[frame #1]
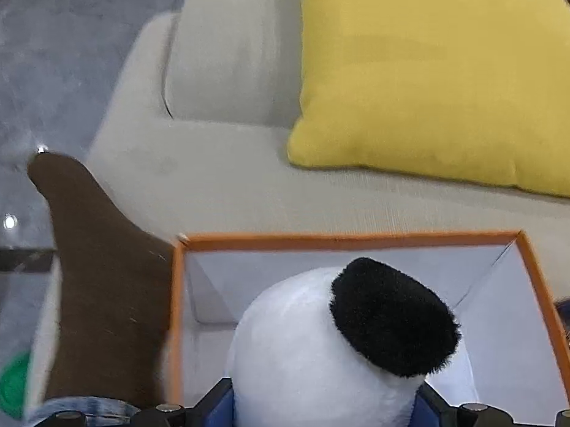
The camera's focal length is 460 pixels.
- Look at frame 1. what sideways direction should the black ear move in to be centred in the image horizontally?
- Left.
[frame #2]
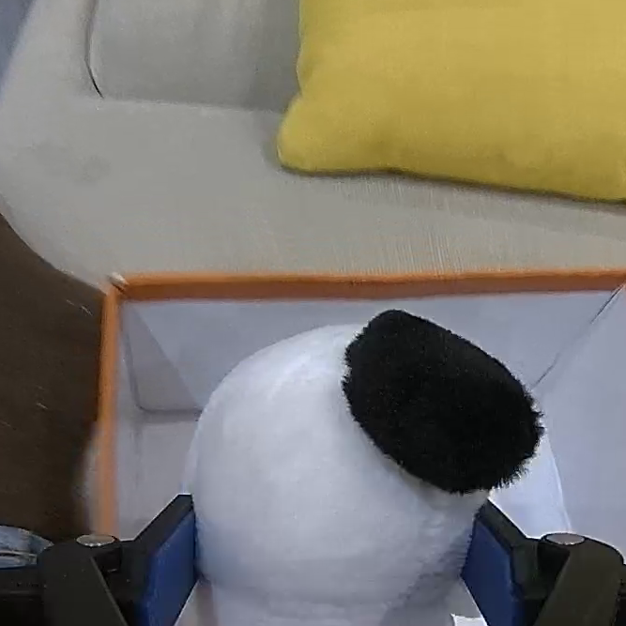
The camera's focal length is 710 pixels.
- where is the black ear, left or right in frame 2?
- Right.
